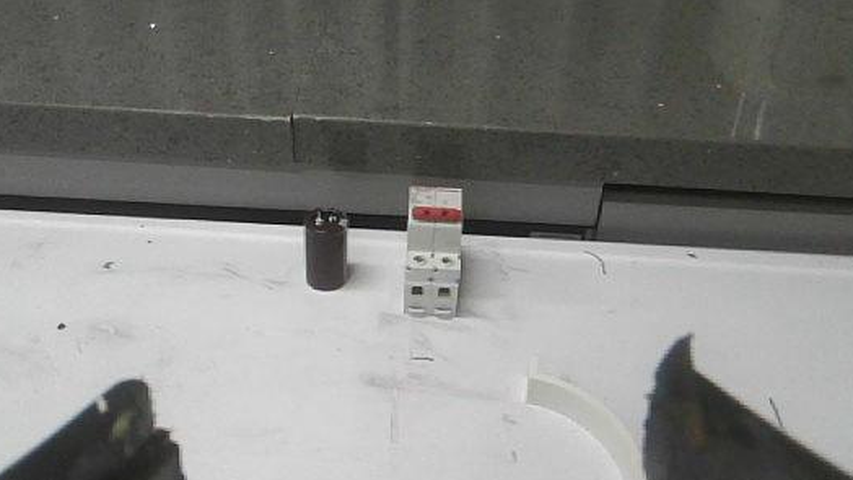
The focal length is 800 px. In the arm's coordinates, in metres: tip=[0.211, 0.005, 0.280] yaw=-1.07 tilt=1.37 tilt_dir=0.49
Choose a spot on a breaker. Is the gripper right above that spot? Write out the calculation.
Breaker: at (430, 283)
Going straight down, the gripper lands: below the image
Gap right in the image ≈ 0.023 m
Gap up in the image ≈ 0.334 m
Image right, in the arm's axes = (cos(yaw), sin(yaw)) = (cos(-1.07), sin(-1.07)) = (0.480, -0.877)
Image up, in the arm's axes = (-sin(yaw), cos(yaw)) = (0.877, 0.480)
Move = gap right · image right + gap up · image up = 0.023 · (0.480, -0.877) + 0.334 · (0.877, 0.480) = (0.304, 0.140) m
Goal = tip + move = (0.211, 0.005) + (0.304, 0.140) = (0.515, 0.145) m
Distance to move = √(0.304² + 0.140²) = 0.335 m
Lined up (within 0.02 m)? 0.335 ≥ 0.02, so no
